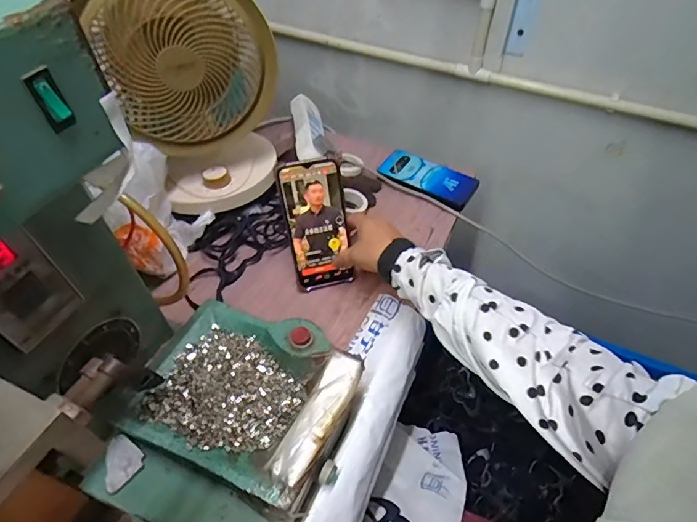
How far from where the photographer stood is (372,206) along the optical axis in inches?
26.95

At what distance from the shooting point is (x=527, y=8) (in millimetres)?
693

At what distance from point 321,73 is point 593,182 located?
629 mm

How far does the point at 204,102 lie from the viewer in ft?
1.85

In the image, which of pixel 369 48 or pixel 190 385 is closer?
pixel 190 385

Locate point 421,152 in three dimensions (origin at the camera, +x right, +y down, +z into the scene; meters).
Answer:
(0.179, -0.264, 1.056)

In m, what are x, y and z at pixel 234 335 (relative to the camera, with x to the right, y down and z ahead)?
(-0.118, 0.078, 0.468)

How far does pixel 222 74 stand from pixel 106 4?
131mm

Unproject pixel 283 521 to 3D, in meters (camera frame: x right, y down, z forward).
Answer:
(-0.055, 0.222, 0.378)

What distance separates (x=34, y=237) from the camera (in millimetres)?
297

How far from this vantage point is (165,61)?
1.703ft

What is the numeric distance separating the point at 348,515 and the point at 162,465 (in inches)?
7.19

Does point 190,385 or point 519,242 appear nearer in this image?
point 190,385

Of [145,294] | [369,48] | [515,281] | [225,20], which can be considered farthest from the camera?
[515,281]

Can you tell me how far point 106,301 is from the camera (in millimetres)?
378

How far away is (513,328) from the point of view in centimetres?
38.8

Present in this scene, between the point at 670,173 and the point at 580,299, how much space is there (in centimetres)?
39.1

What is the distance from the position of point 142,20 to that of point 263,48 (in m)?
0.13

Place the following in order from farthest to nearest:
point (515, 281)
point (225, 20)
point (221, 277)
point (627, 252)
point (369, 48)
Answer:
1. point (515, 281)
2. point (627, 252)
3. point (369, 48)
4. point (221, 277)
5. point (225, 20)

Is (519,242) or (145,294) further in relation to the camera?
(519,242)

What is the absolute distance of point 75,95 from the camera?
0.24 m

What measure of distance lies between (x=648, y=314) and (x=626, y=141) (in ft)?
1.54

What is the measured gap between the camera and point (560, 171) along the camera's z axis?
90.9cm
